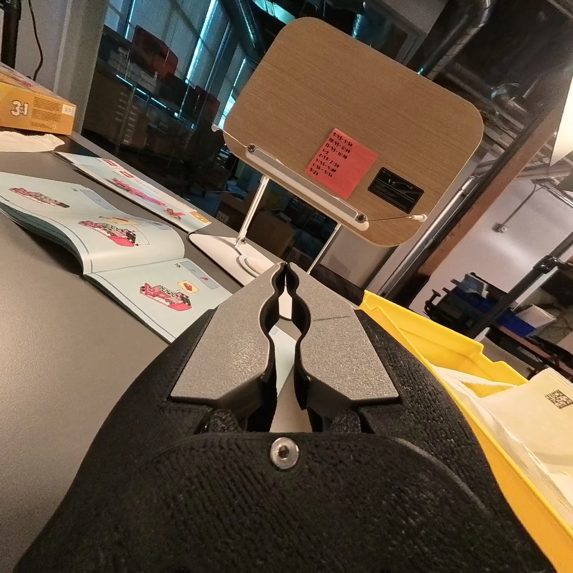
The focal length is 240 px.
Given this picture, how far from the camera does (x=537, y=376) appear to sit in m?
0.187

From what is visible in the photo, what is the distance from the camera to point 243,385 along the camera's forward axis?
6.8 centimetres

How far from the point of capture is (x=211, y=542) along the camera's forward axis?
39 mm

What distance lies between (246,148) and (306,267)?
3.140 meters

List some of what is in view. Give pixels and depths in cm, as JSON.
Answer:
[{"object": "yellow box", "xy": [34, 111], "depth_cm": 39.3}, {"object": "wooden book stand", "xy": [356, 124], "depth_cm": 35.4}, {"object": "open instruction booklet", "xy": [124, 248], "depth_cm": 24.0}, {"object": "grey table", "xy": [46, 356], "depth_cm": 14.1}, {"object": "yellow bin", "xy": [434, 341], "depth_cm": 31.7}]

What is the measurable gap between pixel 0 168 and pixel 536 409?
1.883ft

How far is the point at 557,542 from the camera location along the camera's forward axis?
0.098 m

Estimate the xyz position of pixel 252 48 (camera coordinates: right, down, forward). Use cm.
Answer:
(-69.5, -483.2, 488.7)

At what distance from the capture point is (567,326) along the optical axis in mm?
4390

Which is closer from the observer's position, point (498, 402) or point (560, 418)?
point (560, 418)

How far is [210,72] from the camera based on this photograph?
4867 mm

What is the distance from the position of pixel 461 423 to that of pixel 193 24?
239.67 inches

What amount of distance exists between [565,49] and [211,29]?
5.125 metres

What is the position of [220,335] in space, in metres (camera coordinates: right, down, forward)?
(-0.023, 0.017, 0.084)

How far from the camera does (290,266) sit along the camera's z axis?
12.4cm

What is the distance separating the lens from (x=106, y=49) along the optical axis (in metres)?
2.641

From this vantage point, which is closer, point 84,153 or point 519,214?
point 84,153

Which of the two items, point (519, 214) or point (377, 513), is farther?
point (519, 214)
